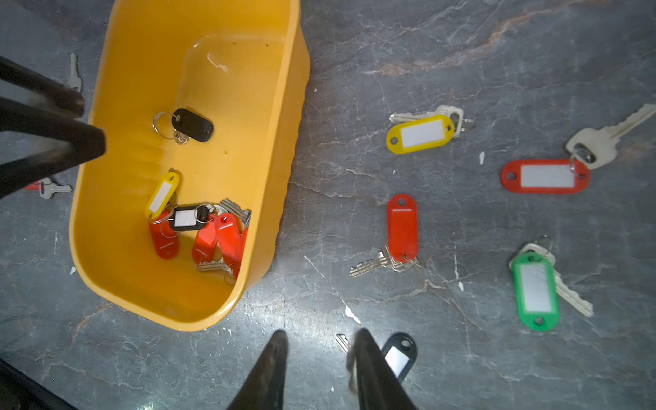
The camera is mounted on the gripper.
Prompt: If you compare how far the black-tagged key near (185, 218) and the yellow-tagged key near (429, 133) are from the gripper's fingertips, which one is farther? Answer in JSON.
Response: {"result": "black-tagged key"}

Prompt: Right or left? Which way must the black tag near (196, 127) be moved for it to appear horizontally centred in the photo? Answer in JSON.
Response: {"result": "right"}

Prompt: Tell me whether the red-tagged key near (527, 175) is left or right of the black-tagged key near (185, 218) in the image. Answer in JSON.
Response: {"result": "right"}

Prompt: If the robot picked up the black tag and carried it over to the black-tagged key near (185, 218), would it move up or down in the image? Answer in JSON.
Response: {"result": "down"}

